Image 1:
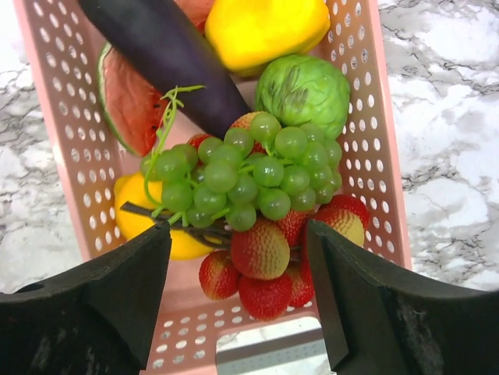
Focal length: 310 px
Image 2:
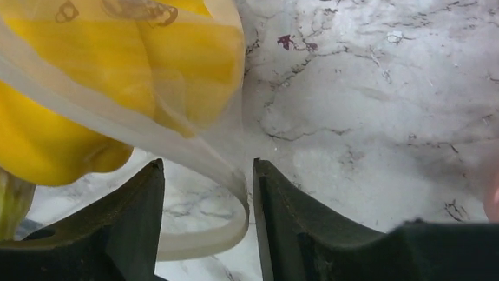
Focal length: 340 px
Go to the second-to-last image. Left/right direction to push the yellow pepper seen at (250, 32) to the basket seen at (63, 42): left.
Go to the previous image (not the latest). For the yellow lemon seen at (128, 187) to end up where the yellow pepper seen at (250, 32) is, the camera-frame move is 8cm right, 11cm up and 0cm back.
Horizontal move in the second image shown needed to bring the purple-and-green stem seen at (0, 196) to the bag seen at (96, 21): right.
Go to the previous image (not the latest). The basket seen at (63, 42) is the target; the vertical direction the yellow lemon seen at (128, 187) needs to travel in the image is up.
